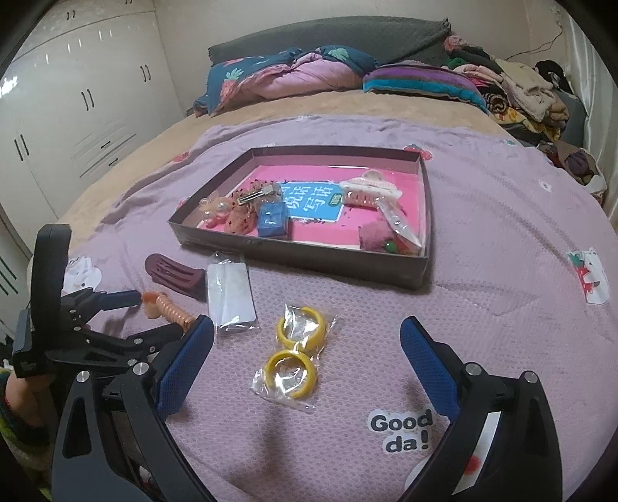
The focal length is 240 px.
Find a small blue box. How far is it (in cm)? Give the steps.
Location: (273, 216)
Edge pixels: (258, 219), (288, 219)
Span in the image = 288 - 258 = 30 px
True span: about 3.3 cm
Depth = focal length * true span / span in the image = 240 * 3.3 / 30 = 26.4 cm
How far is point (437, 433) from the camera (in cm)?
10.8
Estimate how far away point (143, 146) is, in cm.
106.5
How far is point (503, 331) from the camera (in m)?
0.141
